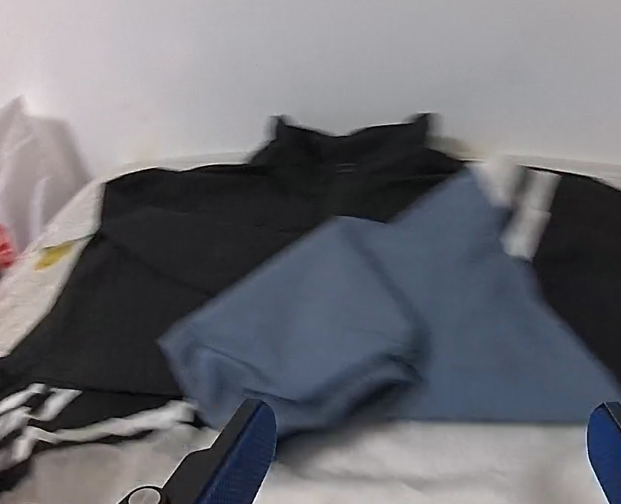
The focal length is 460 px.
**Can you tell if the surface at <154, 341> is closer to the camera than the surface at <350, 145>? Return a boolean.**
true

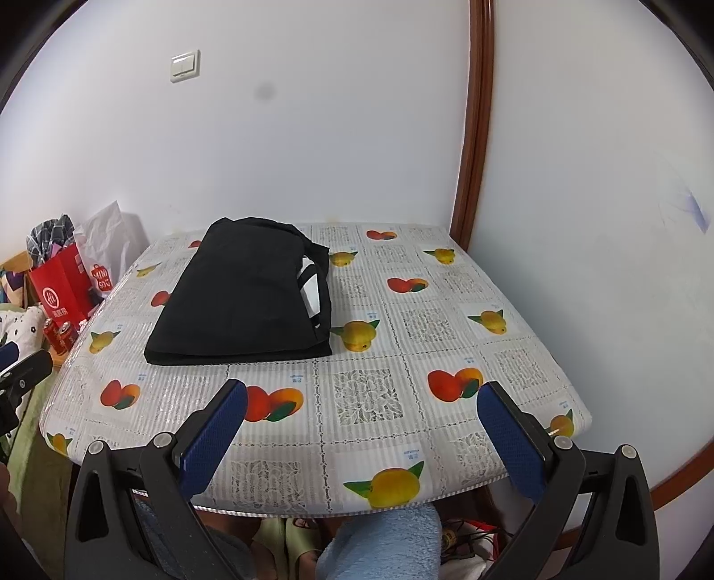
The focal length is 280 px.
**Can you tell if the surface at <519, 452> is closer to the camera than the surface at <150, 271>? Return a boolean.**
true

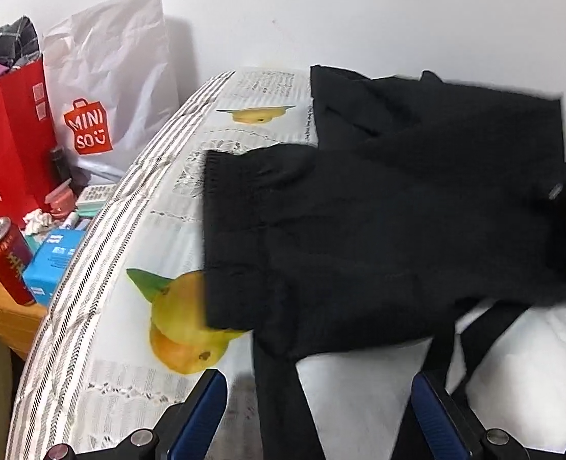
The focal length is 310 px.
**Can you tell if the surface at <345, 134> is closer to the camera than the surface at <122, 60>? Return a boolean.**
true

